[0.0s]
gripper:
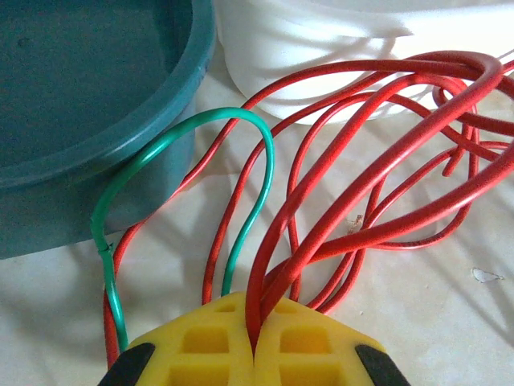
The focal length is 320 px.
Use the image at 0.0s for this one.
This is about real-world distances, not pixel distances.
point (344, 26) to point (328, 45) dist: 0.8 cm.
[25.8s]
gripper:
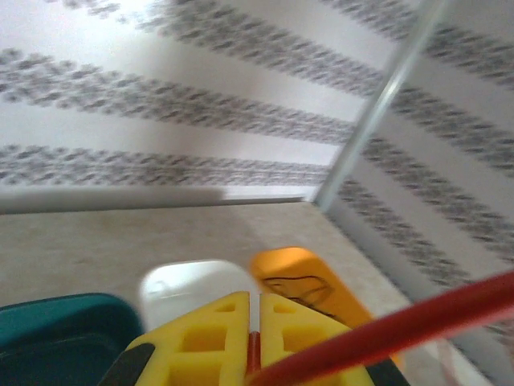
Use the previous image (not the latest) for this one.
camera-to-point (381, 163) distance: 6.0 cm.
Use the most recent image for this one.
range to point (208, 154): 63.9 cm.
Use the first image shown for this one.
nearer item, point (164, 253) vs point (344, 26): Point (344, 26).
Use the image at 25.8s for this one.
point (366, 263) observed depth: 73.8 cm.
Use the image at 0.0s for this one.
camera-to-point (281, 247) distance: 12.4 cm.
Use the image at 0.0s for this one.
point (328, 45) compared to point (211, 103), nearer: Point (328, 45).
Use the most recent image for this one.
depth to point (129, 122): 51.4 cm.
